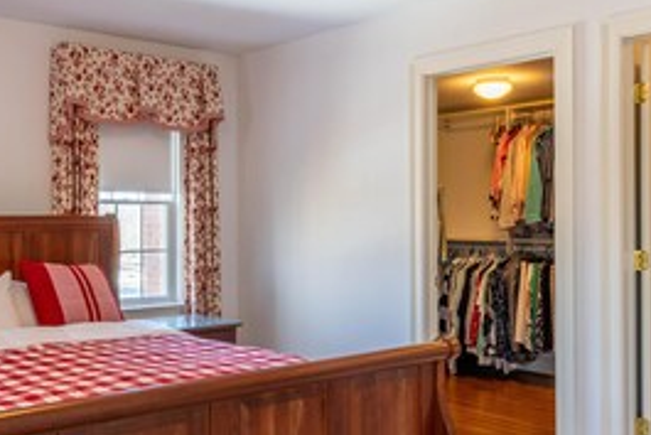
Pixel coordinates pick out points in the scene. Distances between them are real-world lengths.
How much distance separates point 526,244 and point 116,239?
349 centimetres

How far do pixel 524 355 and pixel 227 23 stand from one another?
335cm

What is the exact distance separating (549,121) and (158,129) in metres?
3.04

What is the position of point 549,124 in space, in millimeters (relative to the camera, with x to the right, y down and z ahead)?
(1627, -686, 6297)

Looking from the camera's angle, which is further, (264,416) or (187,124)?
(187,124)

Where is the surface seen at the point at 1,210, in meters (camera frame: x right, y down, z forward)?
(-1.81, -0.04, 4.18)

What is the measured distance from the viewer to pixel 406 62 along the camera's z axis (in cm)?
442

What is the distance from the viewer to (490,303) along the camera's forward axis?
620cm

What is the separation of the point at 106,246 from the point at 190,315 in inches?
32.2

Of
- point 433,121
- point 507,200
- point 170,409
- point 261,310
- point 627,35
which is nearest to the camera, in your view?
point 170,409

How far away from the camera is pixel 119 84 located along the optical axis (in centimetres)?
463

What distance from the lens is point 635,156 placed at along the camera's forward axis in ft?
12.1

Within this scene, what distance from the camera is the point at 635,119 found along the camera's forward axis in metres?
3.68

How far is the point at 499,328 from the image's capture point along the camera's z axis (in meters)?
6.15

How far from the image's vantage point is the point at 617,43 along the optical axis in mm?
3617

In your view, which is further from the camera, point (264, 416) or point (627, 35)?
point (627, 35)

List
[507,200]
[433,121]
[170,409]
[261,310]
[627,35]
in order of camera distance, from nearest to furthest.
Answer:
[170,409], [627,35], [433,121], [261,310], [507,200]

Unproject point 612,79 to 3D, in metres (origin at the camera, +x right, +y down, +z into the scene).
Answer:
(1.19, -0.58, 3.63)

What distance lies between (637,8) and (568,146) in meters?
0.62

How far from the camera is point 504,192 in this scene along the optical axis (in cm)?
632

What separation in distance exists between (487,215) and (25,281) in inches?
161

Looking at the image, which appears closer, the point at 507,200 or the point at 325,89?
the point at 325,89

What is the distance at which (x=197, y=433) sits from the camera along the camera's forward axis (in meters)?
2.08
